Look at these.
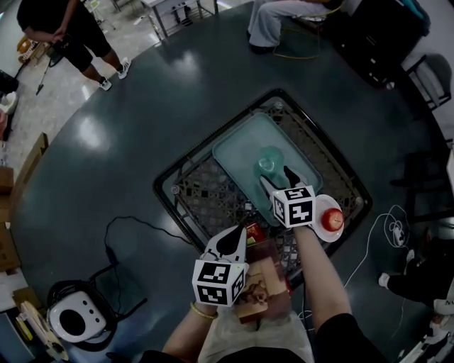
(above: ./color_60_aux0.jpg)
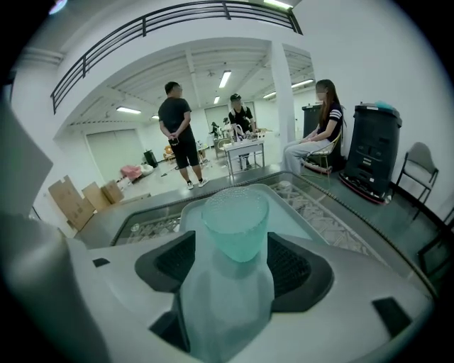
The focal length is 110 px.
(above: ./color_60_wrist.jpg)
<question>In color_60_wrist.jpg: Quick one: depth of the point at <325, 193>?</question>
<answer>Approximately 0.23 metres.</answer>
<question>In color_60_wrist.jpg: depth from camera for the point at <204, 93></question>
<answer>Approximately 3.72 metres.</answer>
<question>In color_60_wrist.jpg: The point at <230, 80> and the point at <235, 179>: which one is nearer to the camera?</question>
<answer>The point at <235, 179>.</answer>
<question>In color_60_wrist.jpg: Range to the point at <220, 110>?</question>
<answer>Approximately 5.37 metres.</answer>
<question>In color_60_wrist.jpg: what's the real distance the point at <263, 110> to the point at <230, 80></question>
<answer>Approximately 3.24 metres.</answer>
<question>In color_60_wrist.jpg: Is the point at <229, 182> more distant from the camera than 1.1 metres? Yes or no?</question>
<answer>Yes.</answer>
